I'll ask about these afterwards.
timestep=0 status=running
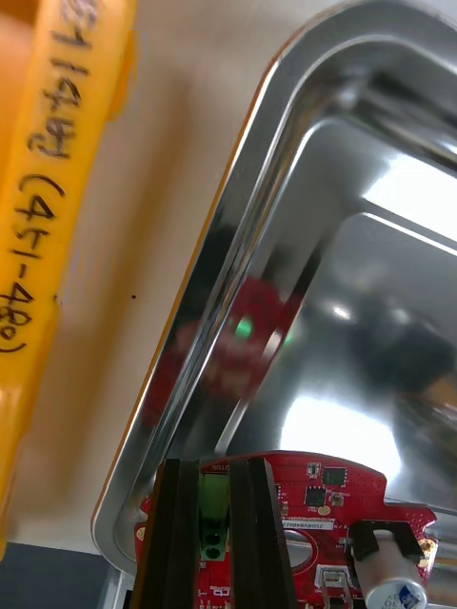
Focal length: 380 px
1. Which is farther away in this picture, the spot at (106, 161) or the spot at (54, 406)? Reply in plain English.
The spot at (54, 406) is the farther one.
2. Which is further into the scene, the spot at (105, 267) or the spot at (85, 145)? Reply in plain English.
The spot at (105, 267) is further away.
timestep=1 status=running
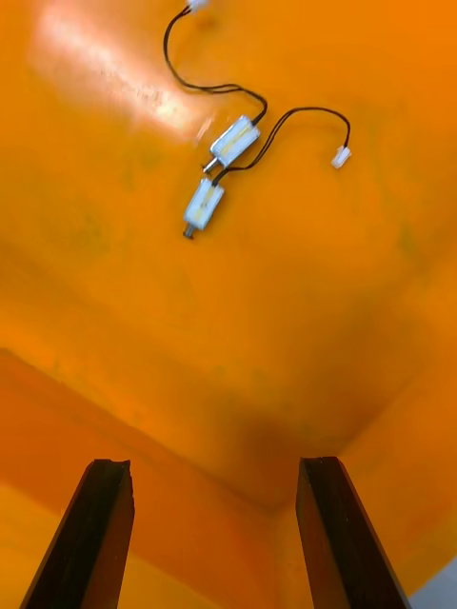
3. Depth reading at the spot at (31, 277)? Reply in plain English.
It's about 7.6 inches away.
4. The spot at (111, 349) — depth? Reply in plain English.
About 7.9 inches.
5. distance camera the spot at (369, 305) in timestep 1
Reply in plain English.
The camera is 7.4 inches from the spot at (369, 305) in timestep 1.
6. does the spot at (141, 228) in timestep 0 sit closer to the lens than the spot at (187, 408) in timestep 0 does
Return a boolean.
true
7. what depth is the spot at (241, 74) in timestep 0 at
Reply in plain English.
Roughly 5.3 inches.
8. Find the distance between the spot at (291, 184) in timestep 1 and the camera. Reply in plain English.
Approximately 6.9 inches.
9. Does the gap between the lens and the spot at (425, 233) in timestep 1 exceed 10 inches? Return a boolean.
false
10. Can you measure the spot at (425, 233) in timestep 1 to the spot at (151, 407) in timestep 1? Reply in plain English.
I'd say 6.6 inches.
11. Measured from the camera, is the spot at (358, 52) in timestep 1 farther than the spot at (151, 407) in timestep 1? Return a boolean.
false
